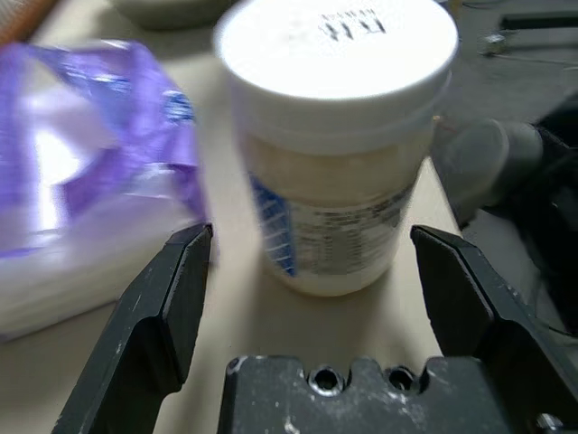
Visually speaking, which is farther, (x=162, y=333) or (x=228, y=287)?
(x=228, y=287)

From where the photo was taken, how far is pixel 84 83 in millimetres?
156

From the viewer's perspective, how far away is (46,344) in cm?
12.5

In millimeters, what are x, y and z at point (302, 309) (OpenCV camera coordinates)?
(5, 34, 134)

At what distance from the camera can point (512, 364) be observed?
70 mm

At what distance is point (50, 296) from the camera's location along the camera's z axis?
0.12 metres

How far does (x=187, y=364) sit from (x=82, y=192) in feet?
0.23

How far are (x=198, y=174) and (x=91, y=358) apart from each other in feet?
0.26

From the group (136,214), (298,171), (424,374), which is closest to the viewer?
(424,374)

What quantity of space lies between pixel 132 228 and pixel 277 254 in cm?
5.0

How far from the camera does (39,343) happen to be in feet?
0.41

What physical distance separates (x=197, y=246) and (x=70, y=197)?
0.05 meters

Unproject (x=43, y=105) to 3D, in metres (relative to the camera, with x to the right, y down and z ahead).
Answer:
(-0.101, -0.047, 0.144)

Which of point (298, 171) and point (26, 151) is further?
point (26, 151)

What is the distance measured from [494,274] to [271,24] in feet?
0.25

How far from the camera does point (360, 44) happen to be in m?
0.08

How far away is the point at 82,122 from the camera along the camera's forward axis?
0.14m

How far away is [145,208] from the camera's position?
119 millimetres

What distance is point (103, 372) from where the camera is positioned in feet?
0.20

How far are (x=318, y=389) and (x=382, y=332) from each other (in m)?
0.07

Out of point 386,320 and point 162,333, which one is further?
point 386,320

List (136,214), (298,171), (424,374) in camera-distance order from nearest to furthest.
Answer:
(424,374) < (298,171) < (136,214)

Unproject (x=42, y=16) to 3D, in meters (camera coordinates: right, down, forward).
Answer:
(-0.219, -0.181, 0.312)
